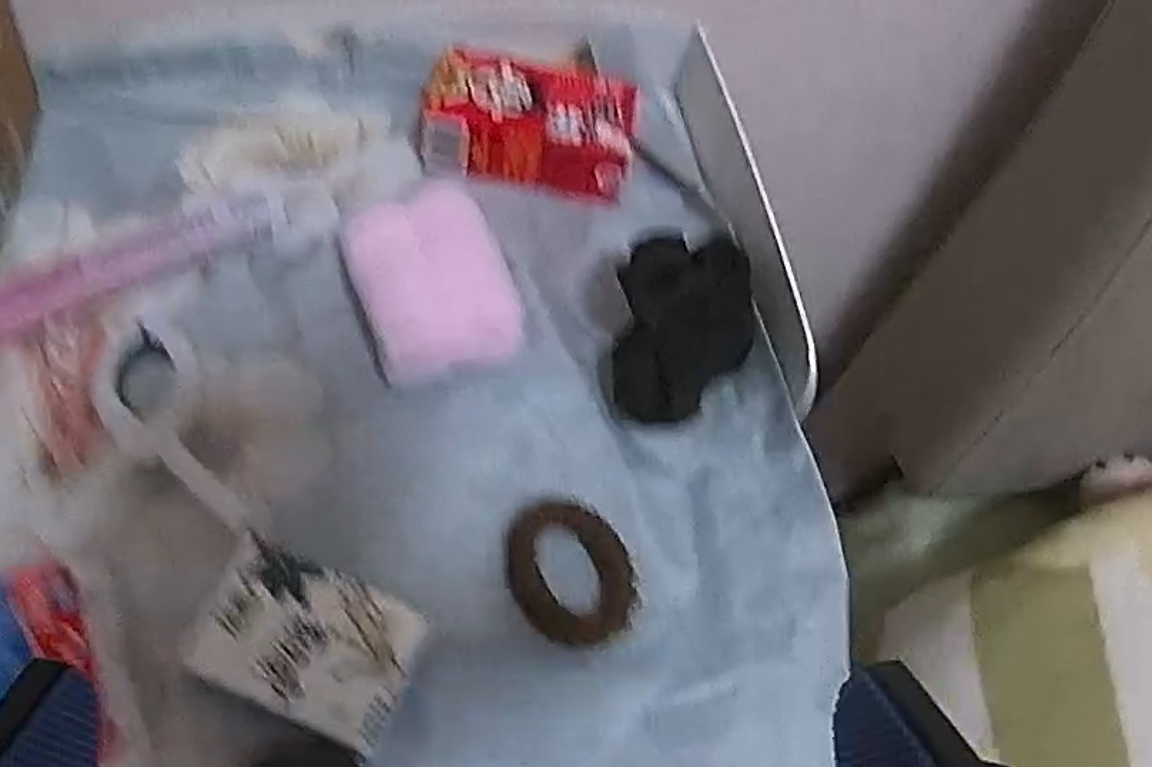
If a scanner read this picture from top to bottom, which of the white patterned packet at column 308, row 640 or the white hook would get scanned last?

the white patterned packet

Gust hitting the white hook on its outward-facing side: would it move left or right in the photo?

right

